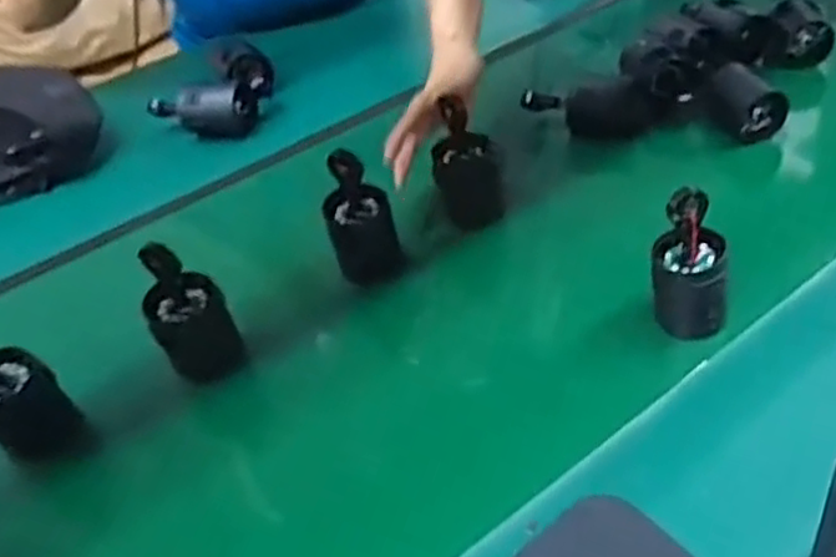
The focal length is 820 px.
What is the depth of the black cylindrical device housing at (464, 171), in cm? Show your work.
Opposite edges: (456, 96), (468, 231)
Real span: about 12.6 cm
Span in pixels = sqrt((468 - 456)^2 + (231 - 96)^2) = 136 px
Depth = focal length * real span / span in pixels = 820 * 12.6 / 136 = 76.0 cm
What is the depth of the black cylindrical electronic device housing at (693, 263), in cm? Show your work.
Opposite edges: (688, 186), (688, 340)
Real span: about 11.1 cm
Span in pixels = 340 - 186 = 154 px
Depth = focal length * real span / span in pixels = 820 * 11.1 / 154 = 59.1 cm
